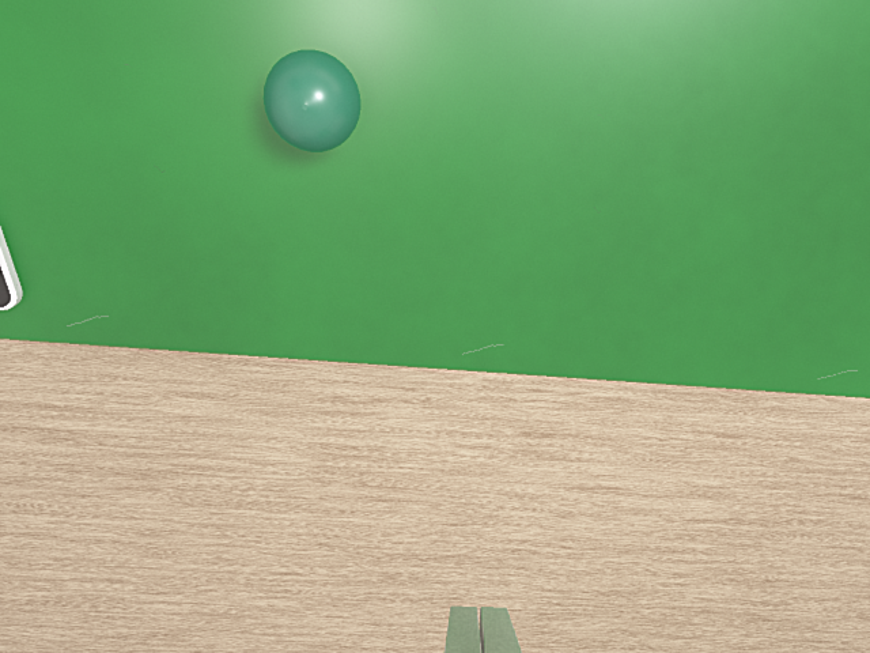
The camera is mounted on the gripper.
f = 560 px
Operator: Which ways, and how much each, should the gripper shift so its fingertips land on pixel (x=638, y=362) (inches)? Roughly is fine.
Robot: 4 inches to the right, 2 inches up and 8 inches forward
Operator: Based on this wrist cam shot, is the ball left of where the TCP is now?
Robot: yes
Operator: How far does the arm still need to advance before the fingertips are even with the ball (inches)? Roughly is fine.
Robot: approx. 4 inches
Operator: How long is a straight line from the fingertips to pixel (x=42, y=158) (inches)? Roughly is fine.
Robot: approx. 12 inches
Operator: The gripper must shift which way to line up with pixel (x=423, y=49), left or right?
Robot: left
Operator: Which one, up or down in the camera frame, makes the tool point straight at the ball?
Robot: up
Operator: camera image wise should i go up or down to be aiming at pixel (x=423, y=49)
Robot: up
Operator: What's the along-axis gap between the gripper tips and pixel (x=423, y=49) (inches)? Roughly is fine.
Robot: approx. 6 inches
